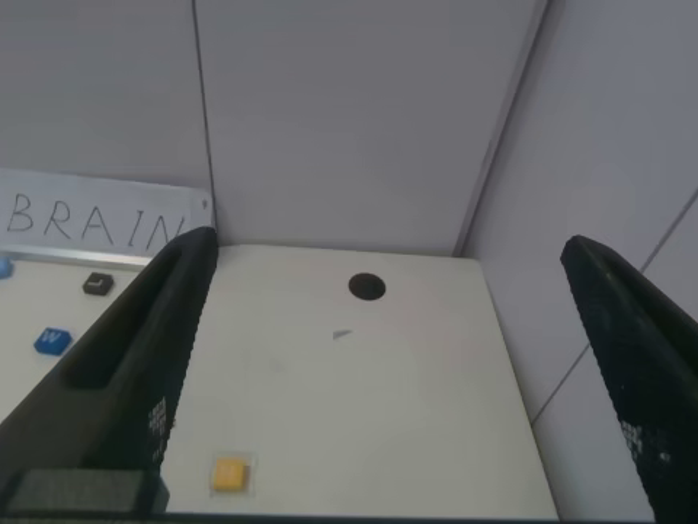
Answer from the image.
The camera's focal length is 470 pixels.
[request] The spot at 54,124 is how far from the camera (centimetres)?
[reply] ~63.7 centimetres
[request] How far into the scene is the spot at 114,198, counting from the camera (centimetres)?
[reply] ~69.3 centimetres
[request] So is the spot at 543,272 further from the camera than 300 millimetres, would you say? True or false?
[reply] True
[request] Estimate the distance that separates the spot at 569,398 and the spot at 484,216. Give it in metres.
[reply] ~0.331 metres
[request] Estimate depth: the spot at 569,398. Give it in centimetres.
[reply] ~55.1 centimetres
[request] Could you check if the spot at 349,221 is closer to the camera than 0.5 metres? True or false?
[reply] False
